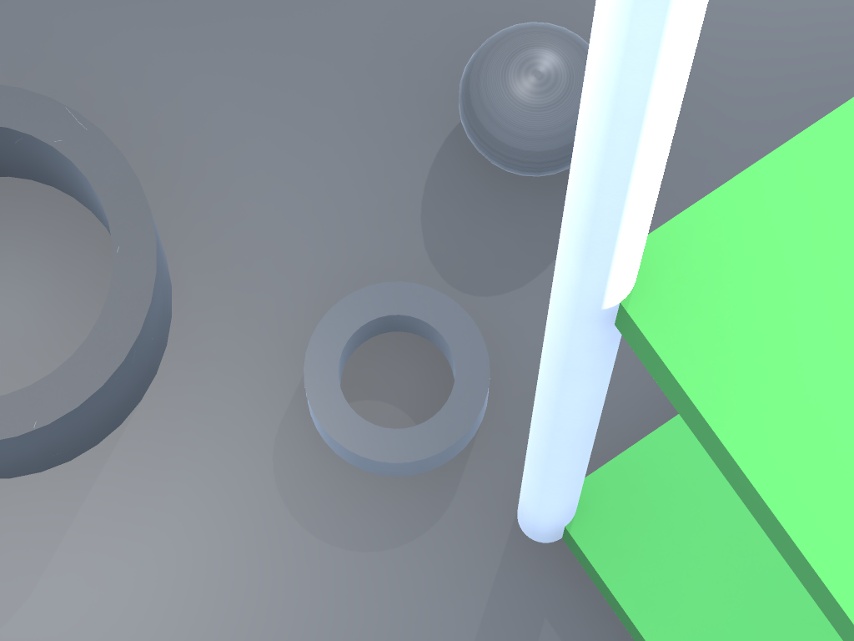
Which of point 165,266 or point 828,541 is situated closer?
point 828,541

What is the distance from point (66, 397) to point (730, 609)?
18.6 centimetres

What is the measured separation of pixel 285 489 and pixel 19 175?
118 millimetres

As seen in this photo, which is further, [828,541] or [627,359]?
[627,359]

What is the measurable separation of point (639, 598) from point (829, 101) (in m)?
0.158

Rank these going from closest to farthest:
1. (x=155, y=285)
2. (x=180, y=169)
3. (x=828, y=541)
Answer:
(x=828, y=541) < (x=155, y=285) < (x=180, y=169)

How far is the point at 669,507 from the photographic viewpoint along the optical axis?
2.620ft

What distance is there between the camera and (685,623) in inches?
31.14

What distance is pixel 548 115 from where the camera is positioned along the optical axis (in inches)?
31.60

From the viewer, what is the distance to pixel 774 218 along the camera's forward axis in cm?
56.8

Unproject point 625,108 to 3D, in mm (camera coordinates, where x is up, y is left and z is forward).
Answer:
(32, -30, 447)

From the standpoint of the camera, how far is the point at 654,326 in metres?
0.563

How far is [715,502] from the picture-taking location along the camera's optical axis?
2.622 feet

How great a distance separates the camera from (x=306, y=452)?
2.692 ft

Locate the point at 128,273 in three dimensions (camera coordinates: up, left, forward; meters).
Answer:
(0.013, 0.079, 0.784)

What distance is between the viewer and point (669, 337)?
563 mm

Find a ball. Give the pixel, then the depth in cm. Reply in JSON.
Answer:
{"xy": [524, 98], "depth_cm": 80.2}

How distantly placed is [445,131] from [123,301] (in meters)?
0.116
